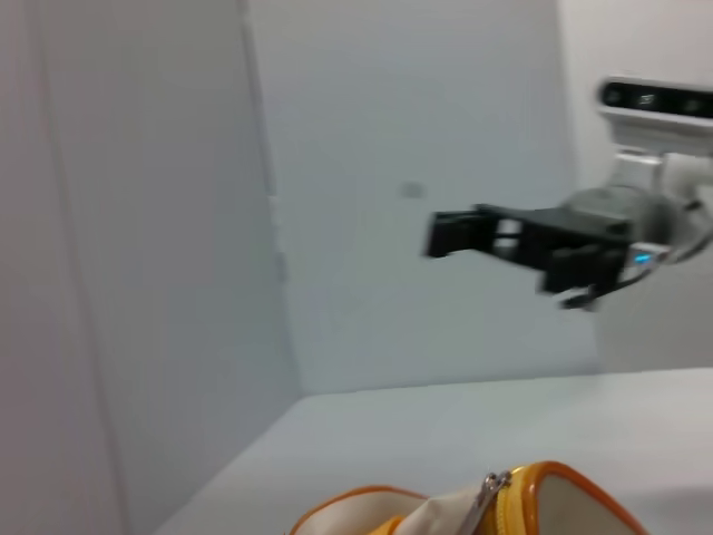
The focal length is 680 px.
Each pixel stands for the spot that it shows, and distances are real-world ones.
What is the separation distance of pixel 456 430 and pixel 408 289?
24.1cm

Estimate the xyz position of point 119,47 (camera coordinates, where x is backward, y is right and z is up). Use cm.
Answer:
(-69.7, -23.3, 22.8)

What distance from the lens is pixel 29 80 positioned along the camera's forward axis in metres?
0.57

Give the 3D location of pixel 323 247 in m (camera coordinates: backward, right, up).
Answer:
(-0.968, -0.036, 0.033)

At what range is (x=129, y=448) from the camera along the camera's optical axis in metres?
0.62

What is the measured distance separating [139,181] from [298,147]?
313mm

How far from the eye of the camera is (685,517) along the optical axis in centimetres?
50.8

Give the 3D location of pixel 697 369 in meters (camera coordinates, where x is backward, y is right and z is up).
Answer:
(-0.811, 0.413, -0.117)

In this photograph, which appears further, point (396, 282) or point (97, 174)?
point (396, 282)

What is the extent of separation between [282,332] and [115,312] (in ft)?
1.20

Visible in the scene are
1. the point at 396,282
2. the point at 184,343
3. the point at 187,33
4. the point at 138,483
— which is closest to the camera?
the point at 138,483

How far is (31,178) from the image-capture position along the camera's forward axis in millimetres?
557

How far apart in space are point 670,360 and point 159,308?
2.408ft

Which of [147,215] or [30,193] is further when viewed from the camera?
[147,215]

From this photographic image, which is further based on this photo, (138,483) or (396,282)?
(396,282)

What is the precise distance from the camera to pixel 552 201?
2.858 feet

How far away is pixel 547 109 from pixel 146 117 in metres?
0.48

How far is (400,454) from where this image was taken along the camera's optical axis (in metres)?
0.72

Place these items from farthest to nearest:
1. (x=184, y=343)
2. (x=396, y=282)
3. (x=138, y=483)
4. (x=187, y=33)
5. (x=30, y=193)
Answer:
(x=396, y=282), (x=187, y=33), (x=184, y=343), (x=138, y=483), (x=30, y=193)

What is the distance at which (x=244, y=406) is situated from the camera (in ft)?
2.75

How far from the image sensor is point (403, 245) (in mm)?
934

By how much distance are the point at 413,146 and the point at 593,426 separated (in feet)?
1.39

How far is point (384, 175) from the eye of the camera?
3.052ft
